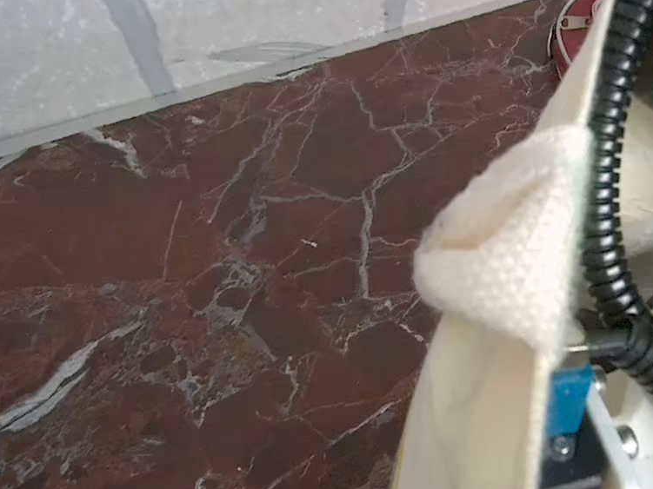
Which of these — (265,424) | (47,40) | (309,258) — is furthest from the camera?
(47,40)

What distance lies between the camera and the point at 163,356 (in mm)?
406

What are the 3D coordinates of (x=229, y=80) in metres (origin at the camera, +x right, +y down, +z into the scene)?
(-0.072, -0.129, 0.524)

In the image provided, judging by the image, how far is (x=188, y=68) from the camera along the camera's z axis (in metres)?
0.530

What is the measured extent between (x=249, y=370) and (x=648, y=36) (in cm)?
33.6

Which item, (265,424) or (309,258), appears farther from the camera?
(309,258)

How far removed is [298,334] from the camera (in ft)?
1.305

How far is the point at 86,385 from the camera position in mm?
405

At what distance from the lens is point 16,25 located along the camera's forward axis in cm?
47.2

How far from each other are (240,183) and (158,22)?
0.137 metres

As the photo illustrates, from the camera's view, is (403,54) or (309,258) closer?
(309,258)

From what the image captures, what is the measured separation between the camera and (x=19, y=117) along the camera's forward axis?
20.78 inches

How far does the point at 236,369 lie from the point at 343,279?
8.3 centimetres

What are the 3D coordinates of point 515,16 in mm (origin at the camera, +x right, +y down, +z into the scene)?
(176, -201, 517)

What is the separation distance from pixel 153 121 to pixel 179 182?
6.3 cm

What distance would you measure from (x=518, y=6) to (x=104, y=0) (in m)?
0.337

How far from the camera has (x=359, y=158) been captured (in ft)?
1.506

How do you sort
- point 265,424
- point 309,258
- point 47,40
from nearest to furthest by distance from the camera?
point 265,424
point 309,258
point 47,40

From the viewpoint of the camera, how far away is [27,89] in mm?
513

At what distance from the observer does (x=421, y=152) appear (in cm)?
45.5

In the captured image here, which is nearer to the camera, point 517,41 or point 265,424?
point 265,424

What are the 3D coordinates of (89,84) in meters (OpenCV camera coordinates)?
(-0.172, -0.118, 0.522)

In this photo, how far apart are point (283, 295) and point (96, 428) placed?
0.401 feet
